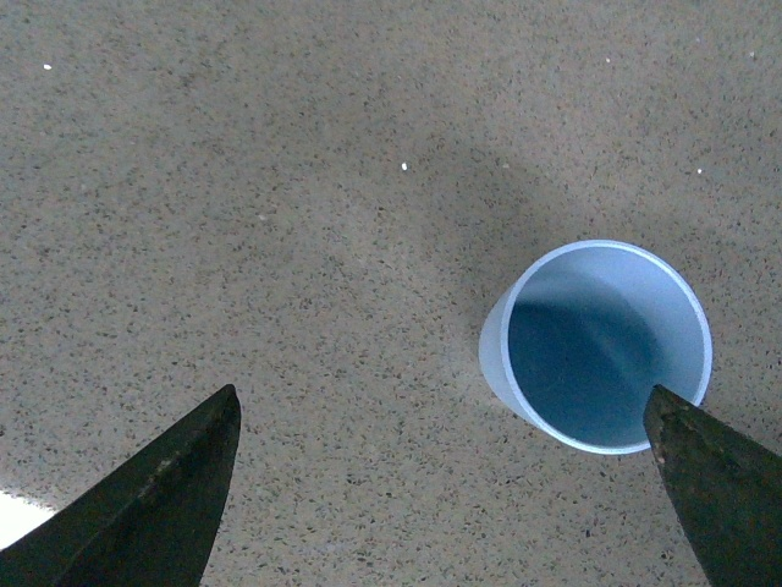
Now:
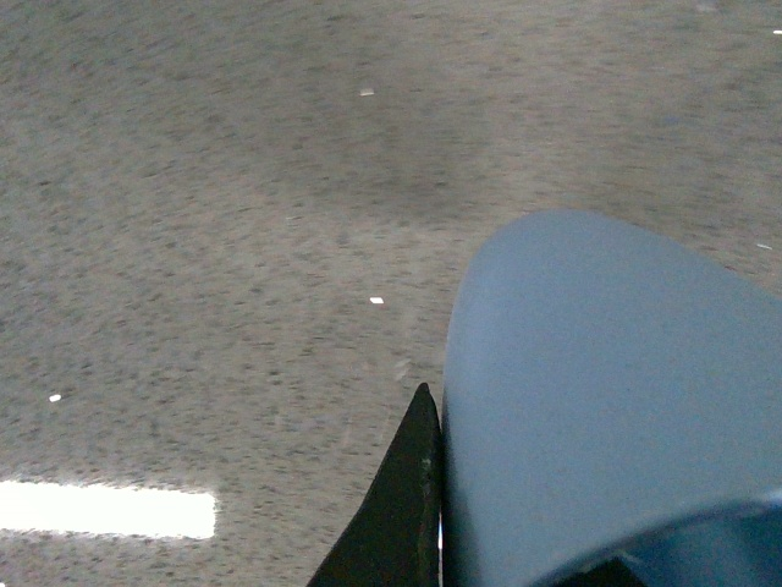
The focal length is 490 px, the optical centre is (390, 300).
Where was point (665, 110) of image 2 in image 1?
out of view
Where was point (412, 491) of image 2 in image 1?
on the gripper
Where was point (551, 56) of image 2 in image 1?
out of view
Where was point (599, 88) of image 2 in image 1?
out of view
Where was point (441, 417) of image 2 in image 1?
on the gripper
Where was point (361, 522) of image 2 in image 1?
on the gripper
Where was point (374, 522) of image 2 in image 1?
on the gripper
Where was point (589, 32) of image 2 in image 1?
out of view
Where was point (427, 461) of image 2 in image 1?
on the gripper
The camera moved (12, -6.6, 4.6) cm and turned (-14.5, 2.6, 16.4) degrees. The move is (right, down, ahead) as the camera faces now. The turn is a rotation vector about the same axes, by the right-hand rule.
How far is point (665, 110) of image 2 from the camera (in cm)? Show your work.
In image 1: out of view, so can't triangulate
Estimated depth: about 22.9 cm
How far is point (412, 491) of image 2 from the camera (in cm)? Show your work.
In image 1: it moves with the camera, so can't triangulate
Estimated depth: about 6.9 cm
